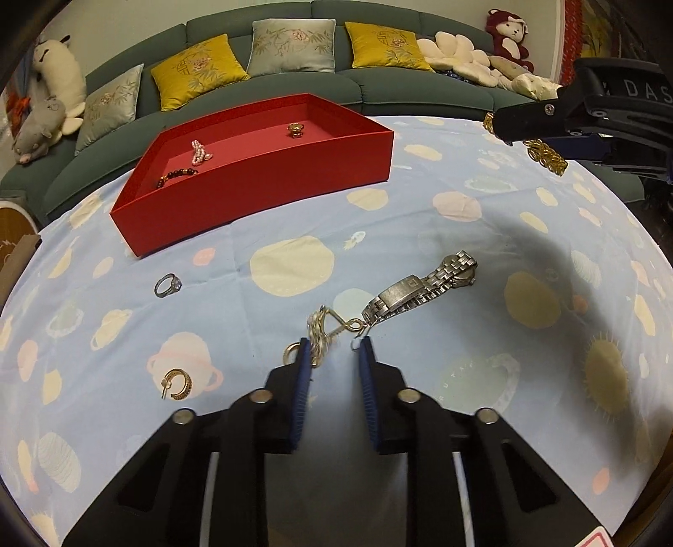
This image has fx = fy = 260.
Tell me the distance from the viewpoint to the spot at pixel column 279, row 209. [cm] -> approx. 20.2 cm
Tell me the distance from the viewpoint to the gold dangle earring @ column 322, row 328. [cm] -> approx. 13.6 cm
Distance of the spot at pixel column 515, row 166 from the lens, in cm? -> approx. 27.2 cm
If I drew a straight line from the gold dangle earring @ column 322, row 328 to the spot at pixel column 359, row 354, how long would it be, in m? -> approx. 0.024 m
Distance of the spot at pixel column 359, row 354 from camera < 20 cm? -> yes
